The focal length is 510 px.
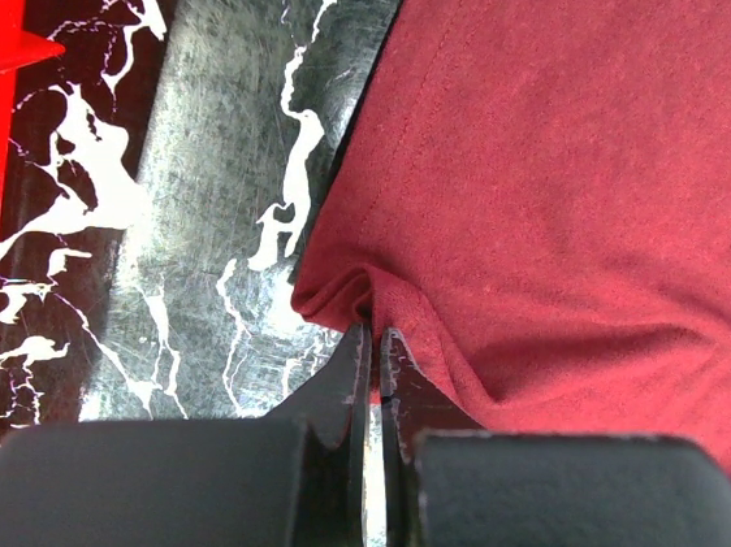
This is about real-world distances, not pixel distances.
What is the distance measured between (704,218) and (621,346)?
5.7 centimetres

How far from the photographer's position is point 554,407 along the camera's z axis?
21.0 centimetres

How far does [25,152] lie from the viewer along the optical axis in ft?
0.446

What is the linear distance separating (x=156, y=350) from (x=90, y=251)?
39mm

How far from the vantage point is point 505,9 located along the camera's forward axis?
138mm

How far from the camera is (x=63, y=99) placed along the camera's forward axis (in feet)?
0.433

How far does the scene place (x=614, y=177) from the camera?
168 mm

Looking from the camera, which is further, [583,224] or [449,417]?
[583,224]

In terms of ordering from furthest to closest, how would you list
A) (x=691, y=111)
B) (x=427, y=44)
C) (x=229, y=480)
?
(x=691, y=111)
(x=427, y=44)
(x=229, y=480)

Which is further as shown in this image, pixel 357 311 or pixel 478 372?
pixel 478 372

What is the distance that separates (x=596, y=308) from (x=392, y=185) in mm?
96

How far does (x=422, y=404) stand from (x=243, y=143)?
93 millimetres

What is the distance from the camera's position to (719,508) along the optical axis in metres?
0.030

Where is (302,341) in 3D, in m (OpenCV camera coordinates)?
(-0.022, 0.024, 0.179)

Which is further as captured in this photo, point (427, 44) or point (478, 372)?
point (478, 372)

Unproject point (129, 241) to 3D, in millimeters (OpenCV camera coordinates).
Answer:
(-70, -10, 152)

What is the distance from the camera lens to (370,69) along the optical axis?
14.2cm

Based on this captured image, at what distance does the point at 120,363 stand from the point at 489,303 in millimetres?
128

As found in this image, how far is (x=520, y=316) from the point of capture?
7.35 inches

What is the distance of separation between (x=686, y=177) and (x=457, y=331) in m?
0.097

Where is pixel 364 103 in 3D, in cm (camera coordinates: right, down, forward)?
(0.0, -4.9, 14.5)

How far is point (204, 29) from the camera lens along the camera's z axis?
130mm

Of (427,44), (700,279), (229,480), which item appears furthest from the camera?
(700,279)
